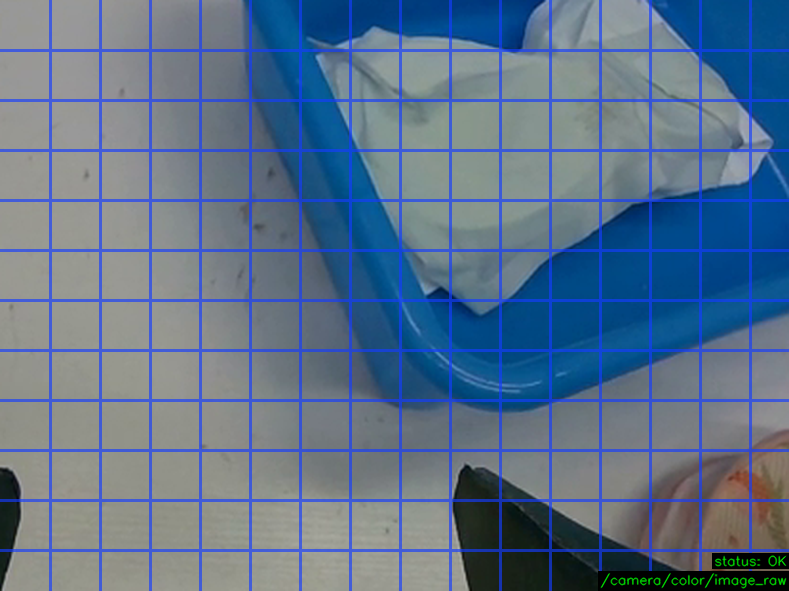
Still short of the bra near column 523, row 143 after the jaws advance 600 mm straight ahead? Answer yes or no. No
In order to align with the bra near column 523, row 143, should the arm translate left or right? Right
